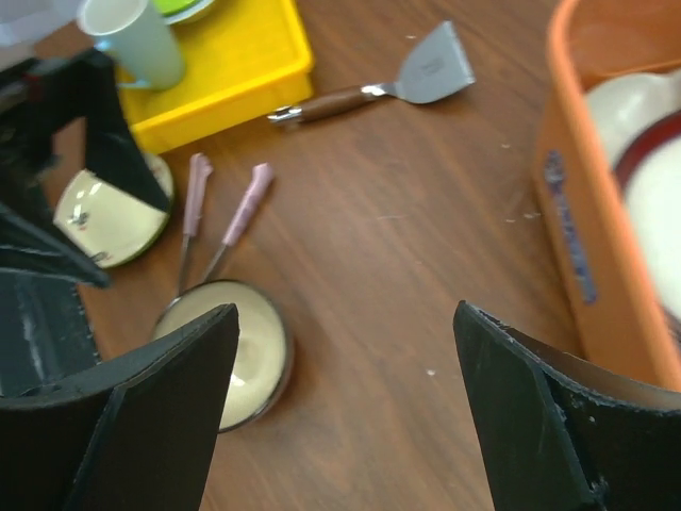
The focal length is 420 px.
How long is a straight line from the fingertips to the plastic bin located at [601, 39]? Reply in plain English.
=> Straight-line range from the fingertips to the plastic bin located at [601, 39]: 33.5 cm.
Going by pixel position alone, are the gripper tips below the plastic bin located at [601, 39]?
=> Yes.
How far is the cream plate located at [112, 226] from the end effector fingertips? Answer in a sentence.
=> Right now, the cream plate located at [112, 226] is 44.2 cm from the gripper tips.
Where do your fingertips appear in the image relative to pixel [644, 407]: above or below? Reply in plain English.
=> In the image, the fingertips are above pixel [644, 407].
